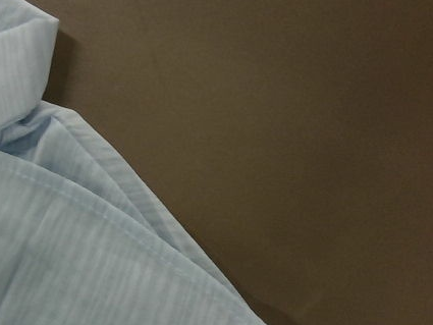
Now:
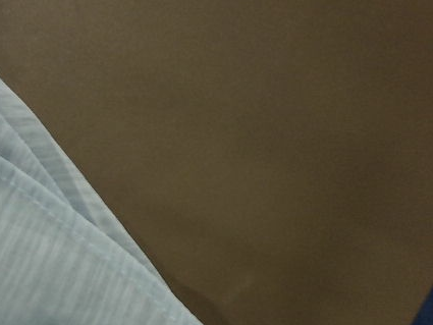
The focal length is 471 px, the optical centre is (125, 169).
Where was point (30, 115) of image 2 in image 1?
[116, 156]
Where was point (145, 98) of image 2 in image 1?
[218, 138]
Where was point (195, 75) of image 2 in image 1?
[262, 117]
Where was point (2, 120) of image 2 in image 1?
[93, 161]
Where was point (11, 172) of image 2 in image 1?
[104, 207]
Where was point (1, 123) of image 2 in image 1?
[92, 164]
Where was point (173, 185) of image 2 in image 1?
[247, 214]
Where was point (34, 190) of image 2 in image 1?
[124, 221]
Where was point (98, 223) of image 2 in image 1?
[182, 249]
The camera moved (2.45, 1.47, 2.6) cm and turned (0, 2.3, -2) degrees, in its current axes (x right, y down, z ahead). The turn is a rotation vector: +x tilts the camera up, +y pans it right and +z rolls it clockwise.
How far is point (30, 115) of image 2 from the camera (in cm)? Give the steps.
Match in image 1: (116, 156)
Lens distortion: small
Without the rotation = (116, 156) rotated by (0, -2.3, 2) degrees = (98, 155)
Shift in x = 98 - 30 = 68 px
Pixels from centre = 98 - 125 = -27 px
Depth = (focal length × move right - pixels from centre × move ahead) / shift = (471 × 2.45 - (-27) × 2.6) / 68 = (1153.95 - (-70.2)) / 68 = 1224.15 / 68 = 18.0 cm
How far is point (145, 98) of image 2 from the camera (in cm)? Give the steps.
Match in image 1: (218, 138)
Lens distortion: small
Without the rotation = (218, 138) rotated by (0, -2.3, 2) degrees = (200, 141)
Shift in x = 200 - 145 = 55 px
Pixels from centre = 200 - 125 = 75 px
Depth = (focal length × move right - pixels from centre × move ahead) / shift = (471 × 2.45 - 75 × 2.6) / 55 = (1153.95 - 195) / 55 = 958.95 / 55 = 17.4 cm
